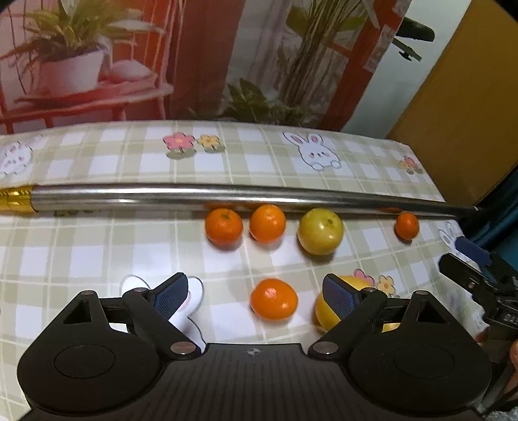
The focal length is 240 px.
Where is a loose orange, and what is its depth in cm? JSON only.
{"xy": [274, 299], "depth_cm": 17.4}
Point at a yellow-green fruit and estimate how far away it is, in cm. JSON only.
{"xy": [320, 231], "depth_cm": 21.3}
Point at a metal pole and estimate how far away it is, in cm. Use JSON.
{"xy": [226, 193], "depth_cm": 21.8}
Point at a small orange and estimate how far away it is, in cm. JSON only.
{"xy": [406, 225], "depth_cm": 26.9}
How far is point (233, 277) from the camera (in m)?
0.203
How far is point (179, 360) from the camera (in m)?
0.053
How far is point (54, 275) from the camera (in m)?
0.153
